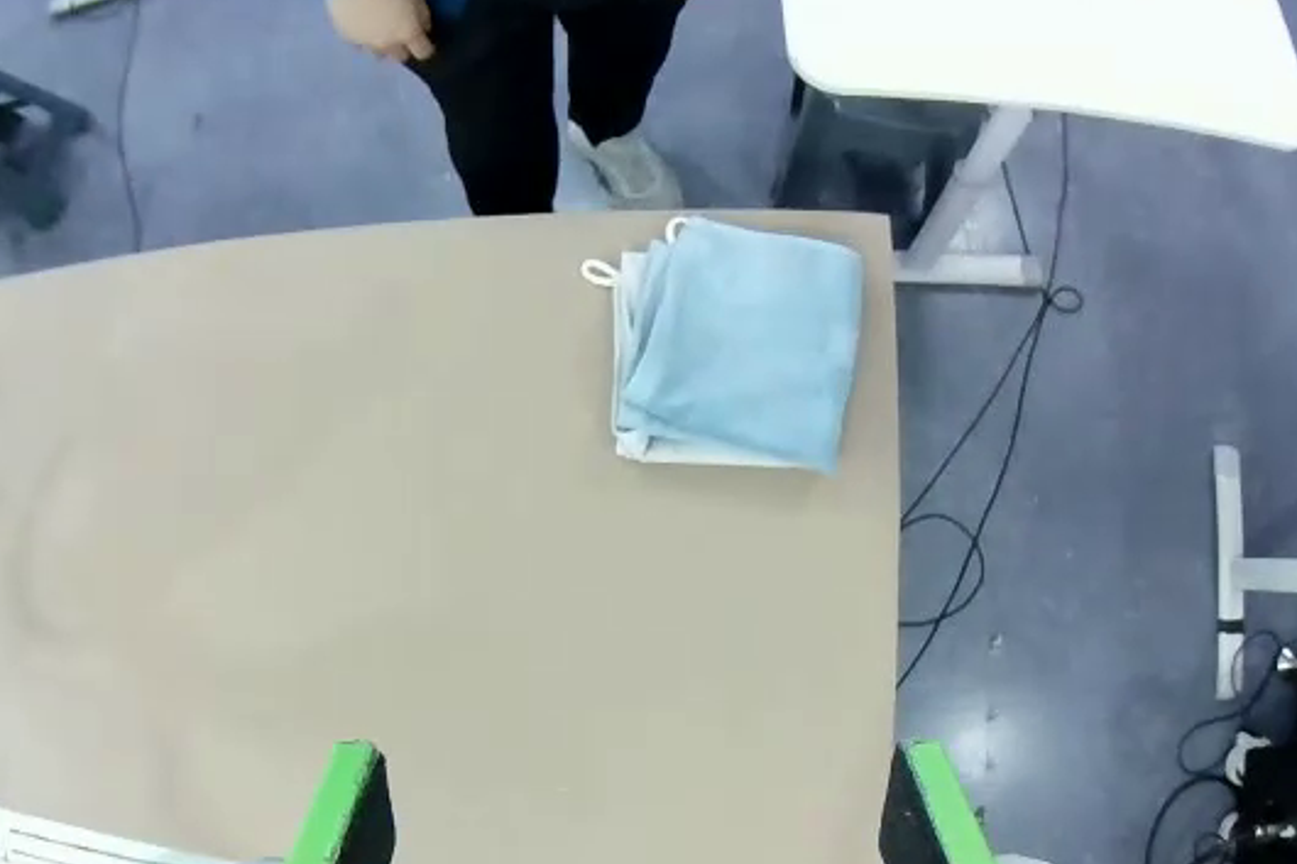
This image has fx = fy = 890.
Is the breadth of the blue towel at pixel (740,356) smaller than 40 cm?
Yep.

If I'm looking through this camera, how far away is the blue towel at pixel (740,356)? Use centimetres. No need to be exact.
About 70 cm.

